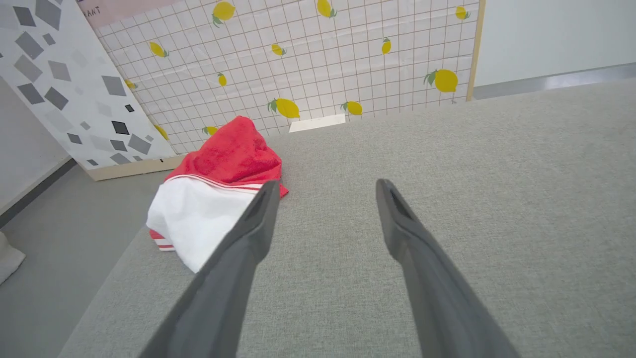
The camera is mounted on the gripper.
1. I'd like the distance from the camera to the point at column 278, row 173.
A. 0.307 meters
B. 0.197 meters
A
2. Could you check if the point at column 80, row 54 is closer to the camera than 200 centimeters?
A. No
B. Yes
B
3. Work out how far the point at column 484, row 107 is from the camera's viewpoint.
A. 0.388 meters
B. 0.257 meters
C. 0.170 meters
A
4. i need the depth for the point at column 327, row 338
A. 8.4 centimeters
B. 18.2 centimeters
B
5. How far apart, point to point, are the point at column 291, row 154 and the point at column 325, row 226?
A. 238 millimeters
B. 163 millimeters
B
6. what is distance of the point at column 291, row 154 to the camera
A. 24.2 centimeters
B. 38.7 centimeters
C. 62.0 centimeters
B
